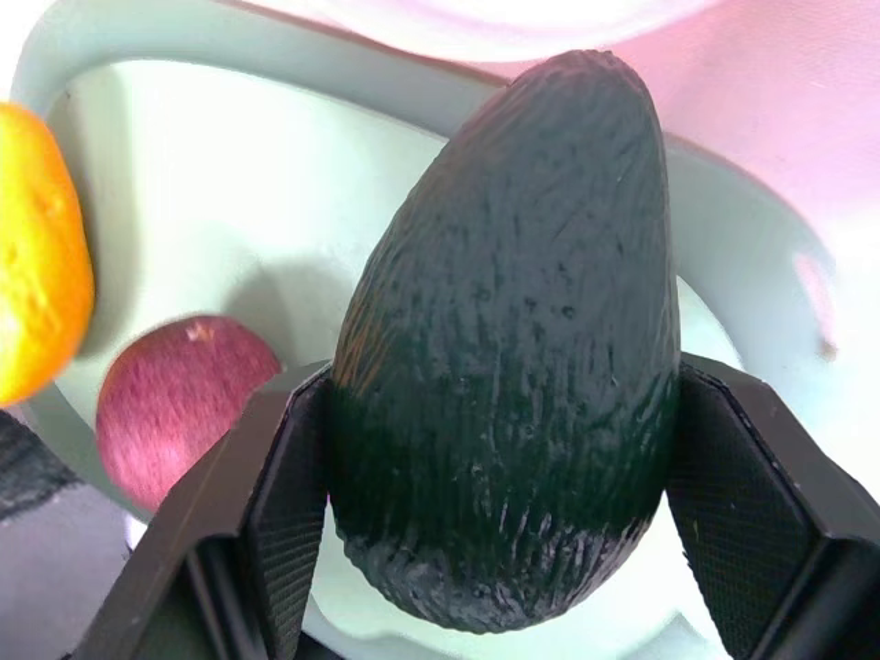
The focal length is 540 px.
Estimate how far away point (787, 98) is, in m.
0.134
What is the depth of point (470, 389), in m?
0.069
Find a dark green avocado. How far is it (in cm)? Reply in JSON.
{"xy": [505, 395], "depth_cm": 6.9}
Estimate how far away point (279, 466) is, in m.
0.066
